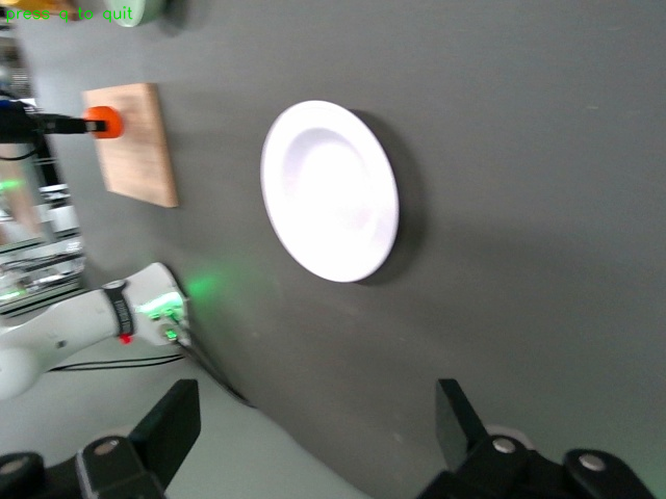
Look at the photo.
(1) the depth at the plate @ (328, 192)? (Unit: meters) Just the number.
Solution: 0.507
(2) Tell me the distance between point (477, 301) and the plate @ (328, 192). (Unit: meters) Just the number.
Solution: 0.220
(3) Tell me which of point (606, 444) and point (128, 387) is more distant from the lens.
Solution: point (128, 387)
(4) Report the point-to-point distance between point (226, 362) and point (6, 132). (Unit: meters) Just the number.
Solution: 0.581
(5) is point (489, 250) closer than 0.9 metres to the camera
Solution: Yes
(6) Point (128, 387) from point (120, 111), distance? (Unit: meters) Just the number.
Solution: 0.621
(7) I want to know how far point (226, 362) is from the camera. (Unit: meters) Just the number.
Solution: 0.888
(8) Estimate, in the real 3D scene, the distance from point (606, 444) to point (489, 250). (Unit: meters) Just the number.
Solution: 0.211
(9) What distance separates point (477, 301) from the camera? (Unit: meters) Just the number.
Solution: 0.423
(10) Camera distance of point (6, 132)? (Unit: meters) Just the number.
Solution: 0.655
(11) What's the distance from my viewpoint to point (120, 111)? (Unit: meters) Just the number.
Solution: 0.831
